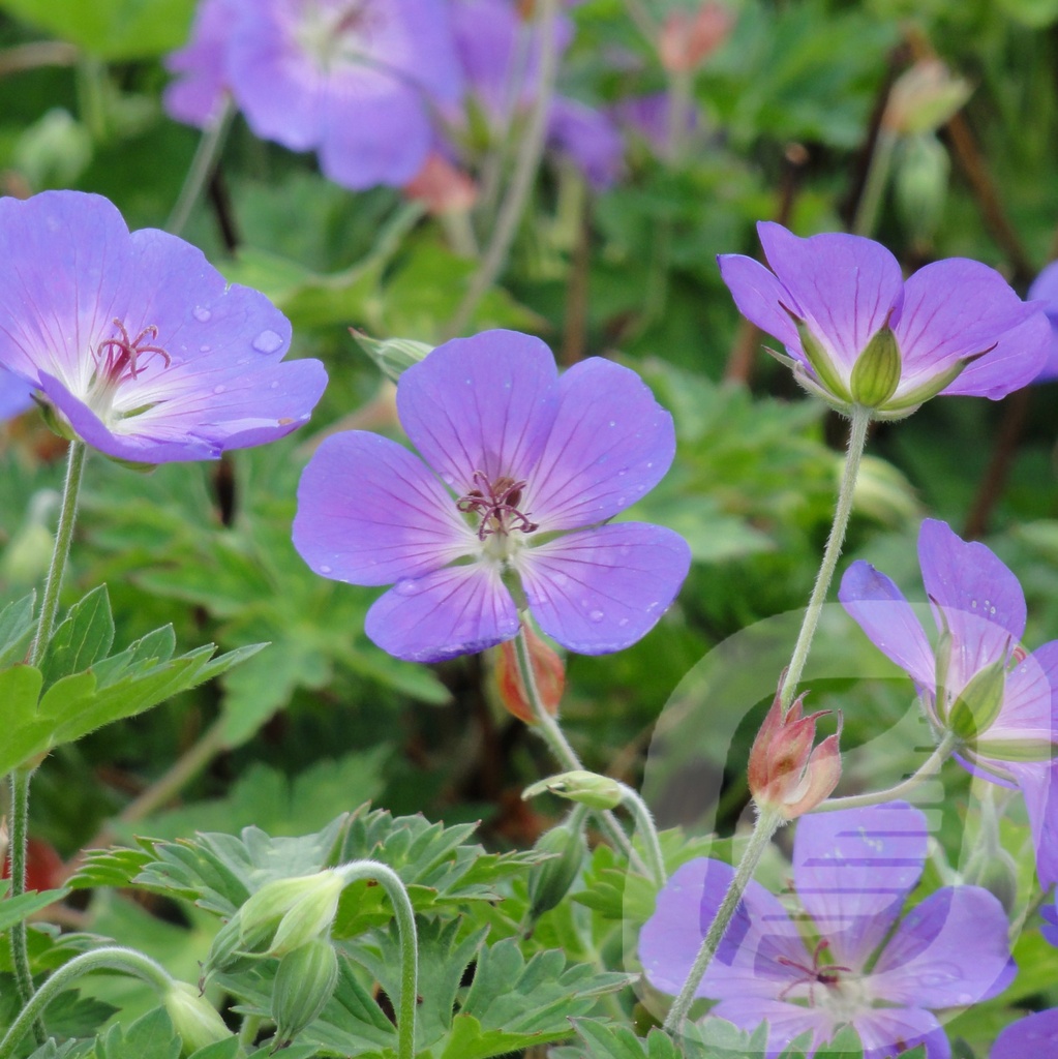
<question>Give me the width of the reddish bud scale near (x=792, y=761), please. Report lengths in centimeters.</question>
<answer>roughly 1.1 centimeters</answer>
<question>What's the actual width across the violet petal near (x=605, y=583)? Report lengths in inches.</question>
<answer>roughly 0.6 inches</answer>
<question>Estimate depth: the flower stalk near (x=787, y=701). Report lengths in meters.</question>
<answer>roughly 0.265 meters</answer>
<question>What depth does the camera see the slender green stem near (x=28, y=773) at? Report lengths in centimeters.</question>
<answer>roughly 26.8 centimeters</answer>
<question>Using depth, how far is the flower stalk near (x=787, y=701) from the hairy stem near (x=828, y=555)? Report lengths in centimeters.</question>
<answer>roughly 2.0 centimeters</answer>
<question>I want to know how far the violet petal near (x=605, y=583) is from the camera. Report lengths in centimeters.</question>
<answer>roughly 28.1 centimeters</answer>
